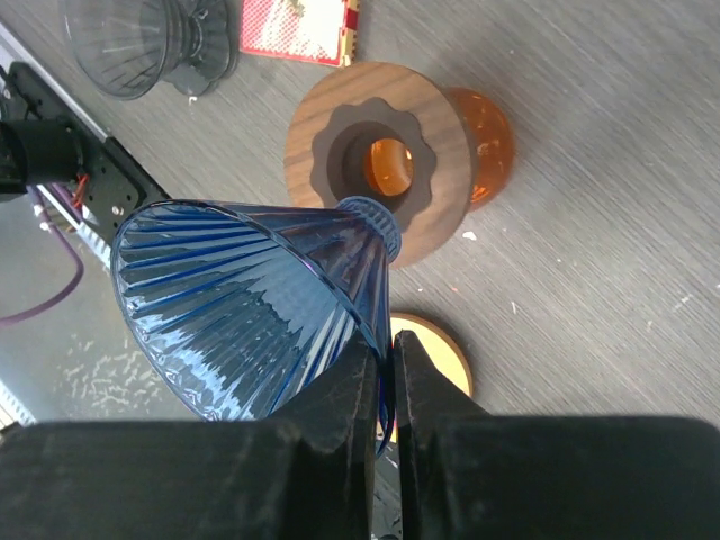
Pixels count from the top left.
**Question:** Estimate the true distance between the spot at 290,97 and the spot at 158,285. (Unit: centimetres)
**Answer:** The distance is about 28.7 centimetres.

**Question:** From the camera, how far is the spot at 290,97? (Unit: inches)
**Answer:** About 16.0 inches from the camera.

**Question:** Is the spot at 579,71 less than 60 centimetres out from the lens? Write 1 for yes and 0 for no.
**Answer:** 1

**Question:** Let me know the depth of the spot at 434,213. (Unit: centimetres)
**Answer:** Around 22.8 centimetres.

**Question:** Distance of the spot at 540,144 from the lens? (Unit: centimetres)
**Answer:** I'd estimate 32.9 centimetres.

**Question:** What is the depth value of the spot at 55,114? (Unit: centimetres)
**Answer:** Estimated at 52.1 centimetres.

